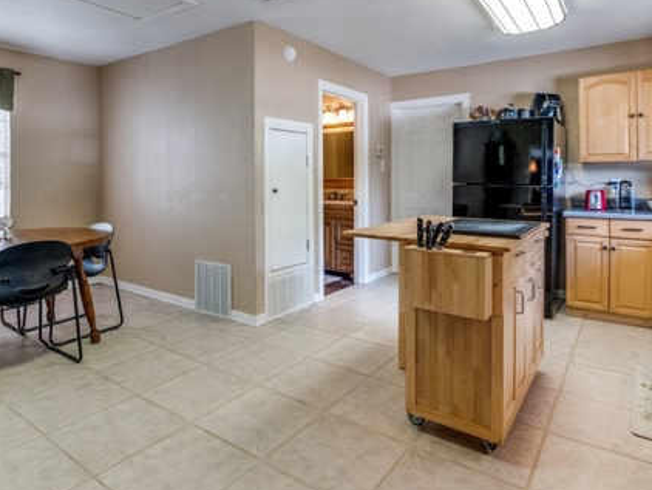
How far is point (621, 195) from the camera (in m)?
4.02
